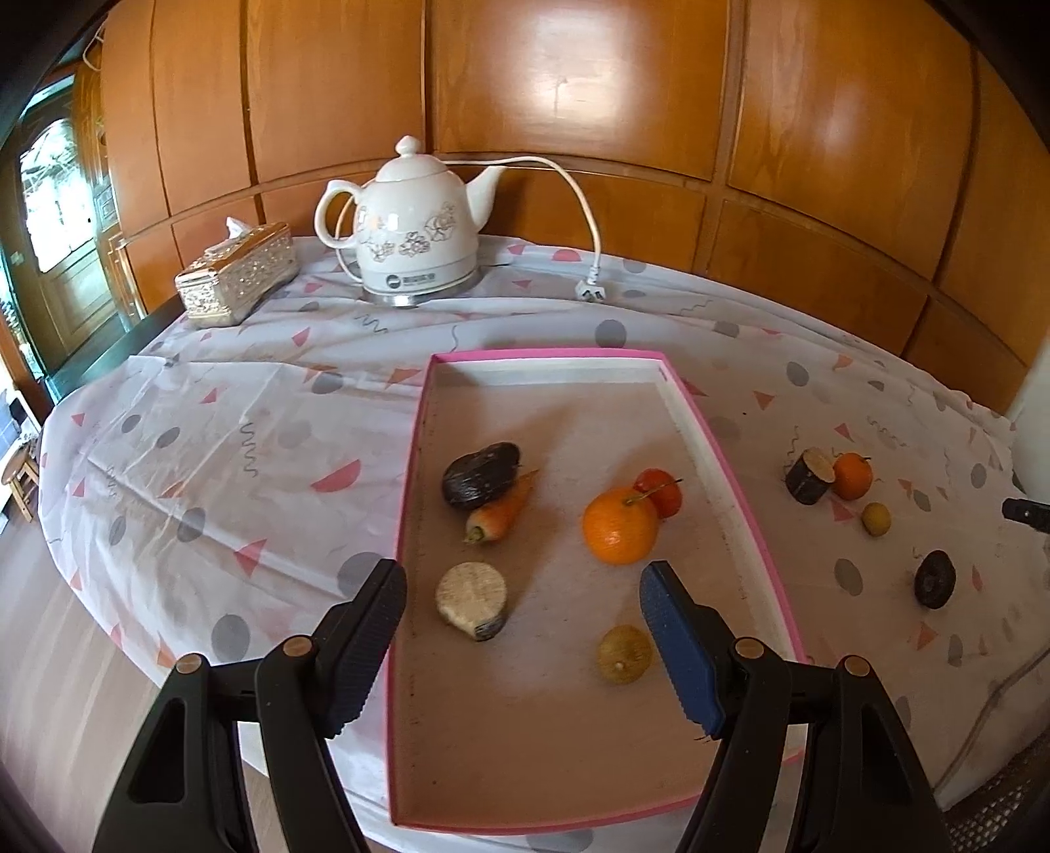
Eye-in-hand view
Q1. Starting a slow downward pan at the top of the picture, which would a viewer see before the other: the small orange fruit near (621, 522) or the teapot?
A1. the teapot

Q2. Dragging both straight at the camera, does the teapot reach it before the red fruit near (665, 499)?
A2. no

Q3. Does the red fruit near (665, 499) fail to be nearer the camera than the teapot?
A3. no

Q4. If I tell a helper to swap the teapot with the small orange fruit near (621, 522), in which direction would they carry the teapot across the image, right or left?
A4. right

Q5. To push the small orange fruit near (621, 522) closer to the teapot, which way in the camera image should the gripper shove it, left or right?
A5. left

